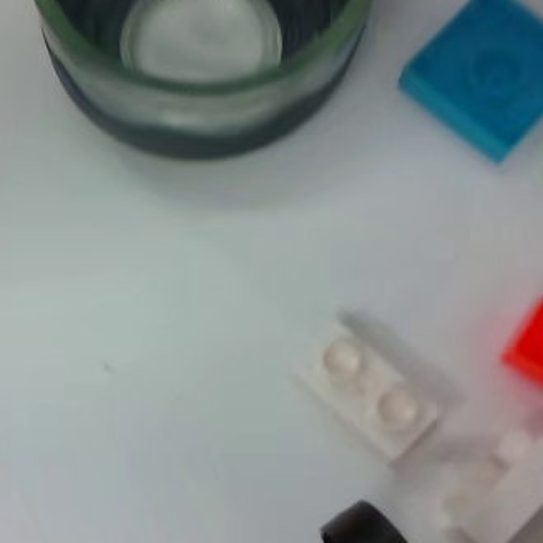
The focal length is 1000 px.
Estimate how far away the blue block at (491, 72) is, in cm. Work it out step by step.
Actual size ≈ 3.4 cm
Edge pixels: (446, 122), (540, 19)
Apparent size = √((540 − 446)² + (122 − 19)²) = 139 px
Distance from the camera = focal length × actual size / apparent size = 1000 × 3.4 / 139 = 24.5 cm
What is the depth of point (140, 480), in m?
0.230
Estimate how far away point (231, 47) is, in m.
0.256
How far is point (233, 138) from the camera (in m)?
0.226
